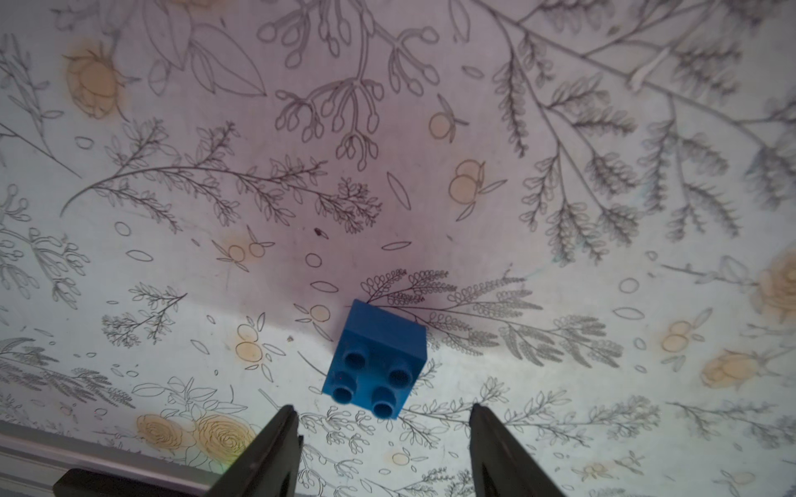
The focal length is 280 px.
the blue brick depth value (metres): 0.095
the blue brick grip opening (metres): 0.029
